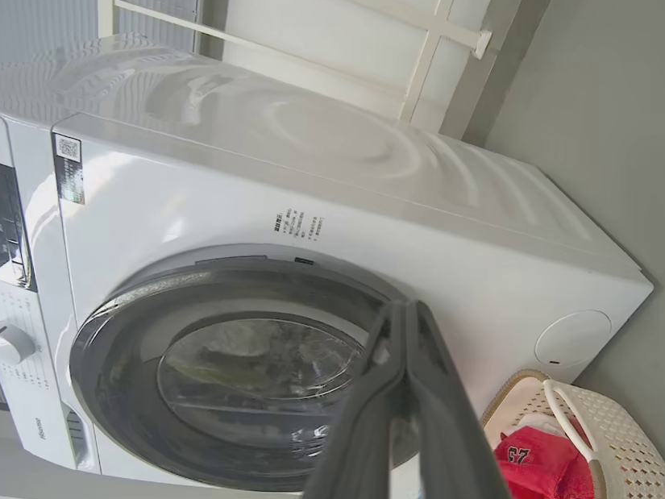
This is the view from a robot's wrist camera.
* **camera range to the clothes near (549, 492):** 40.1 cm
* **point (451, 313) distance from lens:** 44.8 cm
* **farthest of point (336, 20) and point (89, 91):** point (336, 20)
